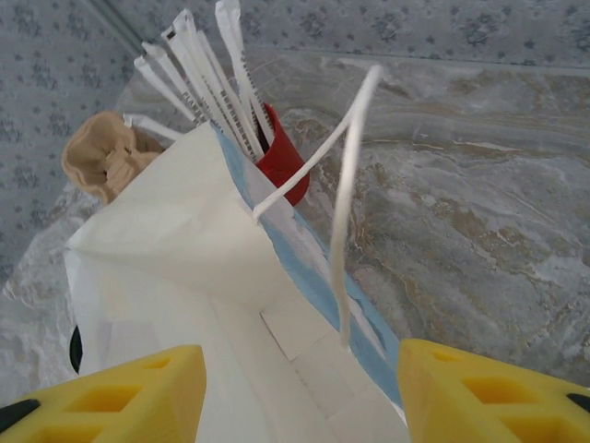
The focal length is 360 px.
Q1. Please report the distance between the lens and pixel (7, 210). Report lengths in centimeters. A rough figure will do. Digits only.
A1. 65

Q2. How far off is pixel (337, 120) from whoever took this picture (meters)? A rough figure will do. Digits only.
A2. 0.50

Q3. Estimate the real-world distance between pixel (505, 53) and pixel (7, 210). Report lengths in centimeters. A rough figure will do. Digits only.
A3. 83

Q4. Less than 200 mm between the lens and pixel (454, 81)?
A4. nope

